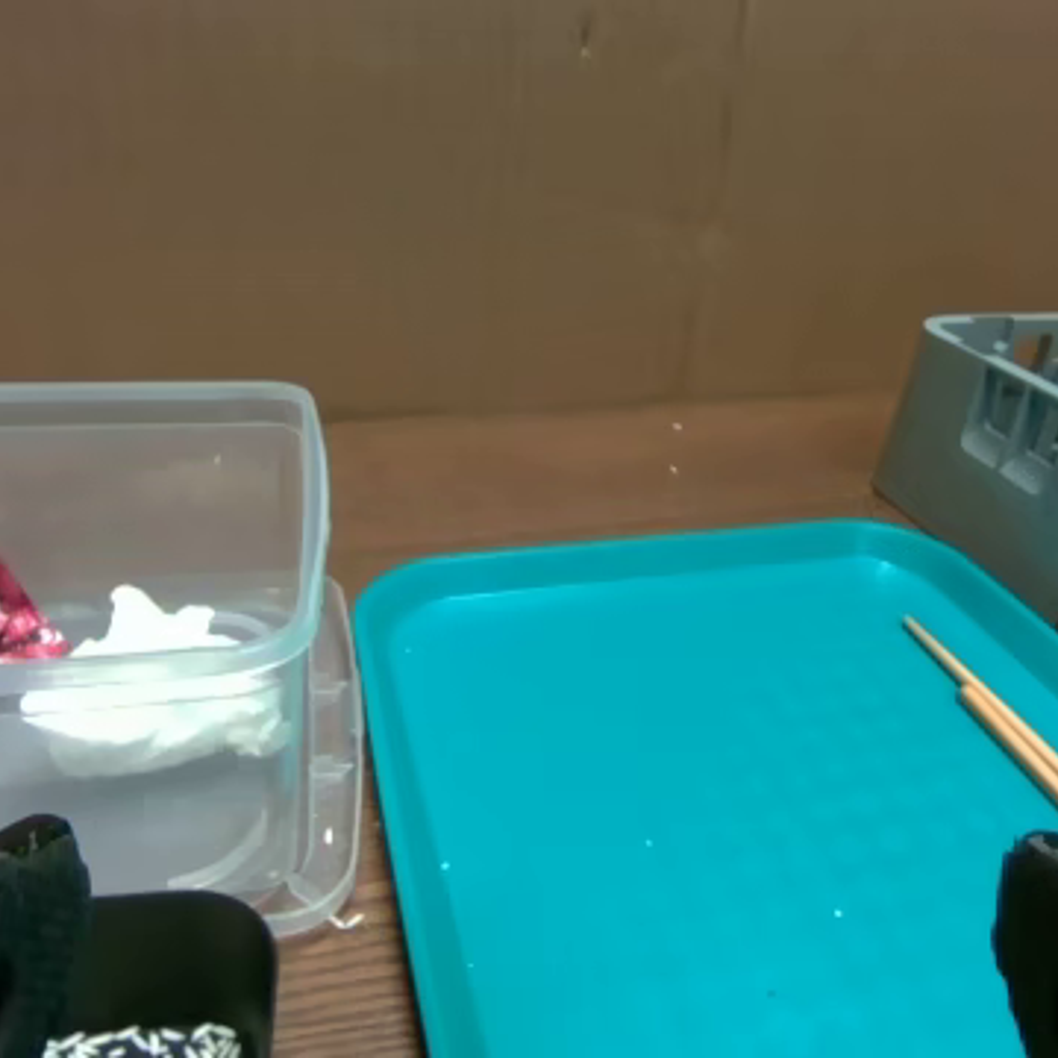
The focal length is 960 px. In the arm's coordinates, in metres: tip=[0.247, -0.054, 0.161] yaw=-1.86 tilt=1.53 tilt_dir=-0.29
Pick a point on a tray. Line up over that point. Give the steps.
Tray: at (709, 809)
Where the gripper would land: below the image
Gap right in the image ≈ 0.071 m
Gap up in the image ≈ 0.182 m
Image right, in the arm's axes = (cos(yaw), sin(yaw)) = (cos(-1.86), sin(-1.86)) = (-0.285, -0.958)
Image up, in the arm's axes = (-sin(yaw), cos(yaw)) = (0.958, -0.285)
Move = gap right · image right + gap up · image up = 0.071 · (-0.285, -0.958) + 0.182 · (0.958, -0.285) = (0.154, -0.120) m
Goal = tip + move = (0.247, -0.054) + (0.154, -0.120) = (0.401, -0.174) m
Distance to move = √(0.154² + (-0.120)²) = 0.195 m
Lined up before the move (within 0.02 m)? 0.195 ≥ 0.02, so no
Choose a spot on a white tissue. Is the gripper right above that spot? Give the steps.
White tissue: at (121, 730)
Where the gripper would land: below the image
Gap right in the image ≈ -0.104 m
Gap up in the image ≈ 0.126 m
Image right, in the arm's axes = (cos(yaw), sin(yaw)) = (cos(-1.86), sin(-1.86)) = (-0.285, -0.958)
Image up, in the arm's axes = (-sin(yaw), cos(yaw)) = (0.958, -0.285)
Move = gap right · image right + gap up · image up = -0.104 · (-0.285, -0.958) + 0.126 · (0.958, -0.285) = (0.150, 0.064) m
Goal = tip + move = (0.247, -0.054) + (0.150, 0.064) = (0.397, 0.010) m
Distance to move = √(0.150² + 0.064²) = 0.163 m
Lined up (within 0.02 m)? 0.163 ≥ 0.02, so no
